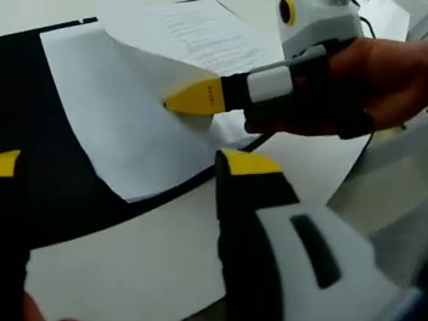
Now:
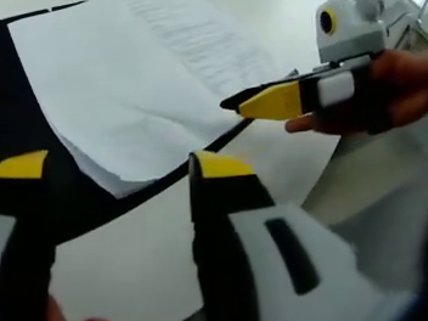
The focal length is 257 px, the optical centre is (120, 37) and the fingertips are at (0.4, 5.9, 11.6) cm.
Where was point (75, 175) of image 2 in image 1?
[92, 178]
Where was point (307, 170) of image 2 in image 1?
[329, 173]
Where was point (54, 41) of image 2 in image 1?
[84, 53]
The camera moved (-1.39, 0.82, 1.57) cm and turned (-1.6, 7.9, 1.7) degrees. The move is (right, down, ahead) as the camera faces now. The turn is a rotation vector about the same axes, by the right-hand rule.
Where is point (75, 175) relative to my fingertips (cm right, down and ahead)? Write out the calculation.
Same point in image 1: (92, 178)
Lens distortion: too large to triangulate
Depth: about 20.7 cm
Right of the camera: about -4.1 cm
Down from the camera: about 12.6 cm
From the fingertips = (right, down, depth) - fingertips = (-4.1, 12.6, 20.7) - (0.4, 5.9, 11.6) = (-4.5, 6.7, 9.1) cm
Between the fingers? no
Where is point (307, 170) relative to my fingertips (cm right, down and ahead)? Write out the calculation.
Same point in image 1: (329, 173)
Lens distortion: too large to triangulate
Depth: about 21.8 cm
Right of the camera: about 22.6 cm
Down from the camera: about 16.2 cm
From the fingertips = (right, down, depth) - fingertips = (22.6, 16.2, 21.8) - (0.4, 5.9, 11.6) = (22.2, 10.3, 10.2) cm
Between the fingers? no
